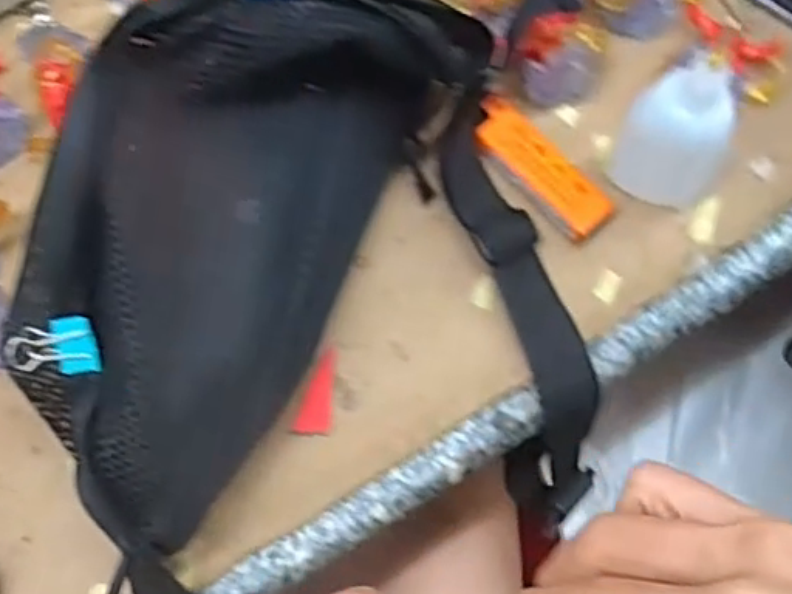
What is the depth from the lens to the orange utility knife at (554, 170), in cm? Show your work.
Opposite edges: (484, 107), (604, 226)
True span parallel to the image plane ≈ 7.6 cm
Apparent span = √((604 − 484)² + (226 − 107)²) = 169 px
Focal length ≈ 880 px
Distance from the camera = focal length × true span / apparent span = 880 × 7.6 / 169 = 39.6 cm
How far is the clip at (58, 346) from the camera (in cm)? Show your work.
Opposite edges: (2, 355), (98, 343)
True span parallel to the image plane ≈ 3.3 cm
Apparent span = √((98 − 2)² + (355 − 343)²) = 97 px
Distance from the camera = focal length × true span / apparent span = 880 × 3.3 / 97 = 29.9 cm
